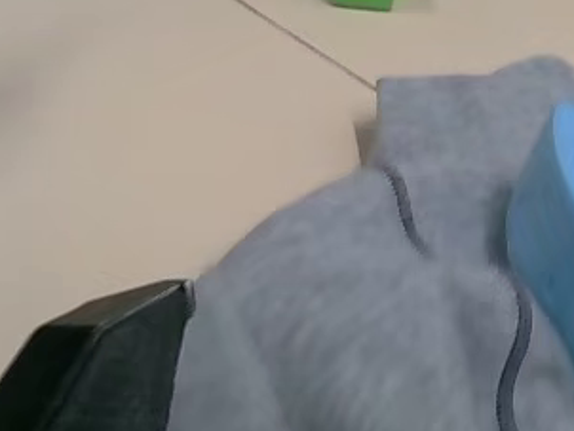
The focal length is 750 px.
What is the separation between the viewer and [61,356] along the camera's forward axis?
7.4 cm

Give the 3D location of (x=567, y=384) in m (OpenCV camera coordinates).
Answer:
(0.070, 0.042, 0.179)

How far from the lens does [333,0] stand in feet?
1.530

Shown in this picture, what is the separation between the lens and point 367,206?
0.779 ft

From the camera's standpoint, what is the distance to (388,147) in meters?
0.279

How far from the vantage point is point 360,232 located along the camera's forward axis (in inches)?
8.74

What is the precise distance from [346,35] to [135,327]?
370mm

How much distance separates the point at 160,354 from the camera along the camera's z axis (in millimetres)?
93

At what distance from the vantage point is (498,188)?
25.8 centimetres

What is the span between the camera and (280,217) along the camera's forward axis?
222 mm

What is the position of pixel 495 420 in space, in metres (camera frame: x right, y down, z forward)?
(0.046, 0.045, 0.160)

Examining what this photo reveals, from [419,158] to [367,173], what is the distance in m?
0.029

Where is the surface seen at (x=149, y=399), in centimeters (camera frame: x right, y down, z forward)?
(-1.6, 2.1, 8.9)

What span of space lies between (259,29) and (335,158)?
5.69 inches

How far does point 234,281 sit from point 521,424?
7.7 cm

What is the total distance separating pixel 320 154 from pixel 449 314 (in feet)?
0.470

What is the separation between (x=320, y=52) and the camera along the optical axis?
408 mm
